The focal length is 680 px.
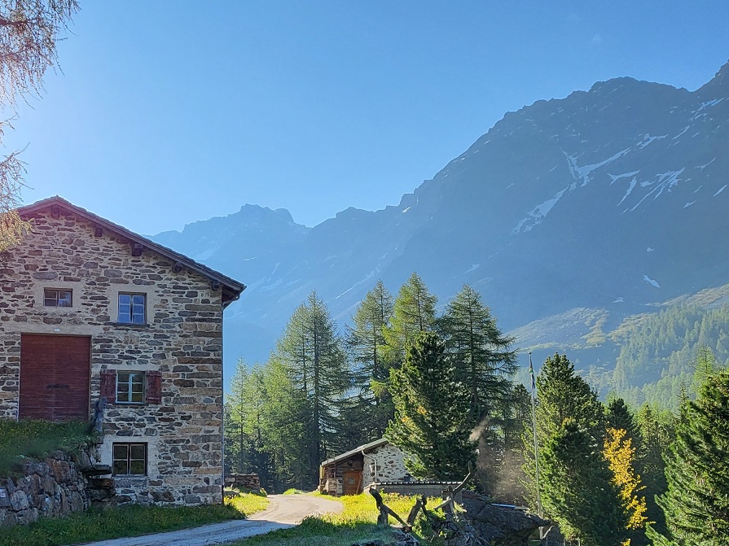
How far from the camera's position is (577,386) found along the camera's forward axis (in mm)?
48241

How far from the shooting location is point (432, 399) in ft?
117

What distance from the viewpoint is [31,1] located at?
13072 mm

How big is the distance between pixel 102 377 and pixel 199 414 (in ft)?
11.6

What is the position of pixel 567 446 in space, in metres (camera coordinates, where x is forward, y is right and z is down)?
(39.97, 12.10, 10.51)

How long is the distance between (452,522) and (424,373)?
15.5 metres

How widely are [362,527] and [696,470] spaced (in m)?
16.7

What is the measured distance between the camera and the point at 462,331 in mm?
50509

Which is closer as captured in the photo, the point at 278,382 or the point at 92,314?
the point at 92,314

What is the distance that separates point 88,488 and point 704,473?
70.2ft

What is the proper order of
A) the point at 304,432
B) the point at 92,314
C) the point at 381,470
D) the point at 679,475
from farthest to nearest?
the point at 304,432
the point at 381,470
the point at 679,475
the point at 92,314

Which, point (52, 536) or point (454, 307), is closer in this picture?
point (52, 536)

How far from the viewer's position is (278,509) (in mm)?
27100

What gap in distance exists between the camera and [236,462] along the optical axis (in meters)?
69.6

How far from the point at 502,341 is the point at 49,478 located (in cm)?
3818

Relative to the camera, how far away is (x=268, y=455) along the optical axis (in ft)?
219

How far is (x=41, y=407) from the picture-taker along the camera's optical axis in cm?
2226

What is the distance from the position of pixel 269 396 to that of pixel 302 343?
715cm

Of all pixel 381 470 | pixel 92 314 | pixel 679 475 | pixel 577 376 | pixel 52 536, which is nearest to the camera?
pixel 52 536

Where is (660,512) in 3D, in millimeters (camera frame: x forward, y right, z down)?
(57662, 25667, 20938)

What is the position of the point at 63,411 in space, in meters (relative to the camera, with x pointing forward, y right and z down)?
(22.33, -10.27, 4.78)

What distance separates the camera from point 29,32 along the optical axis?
13086 mm

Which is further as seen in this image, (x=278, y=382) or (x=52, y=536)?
(x=278, y=382)
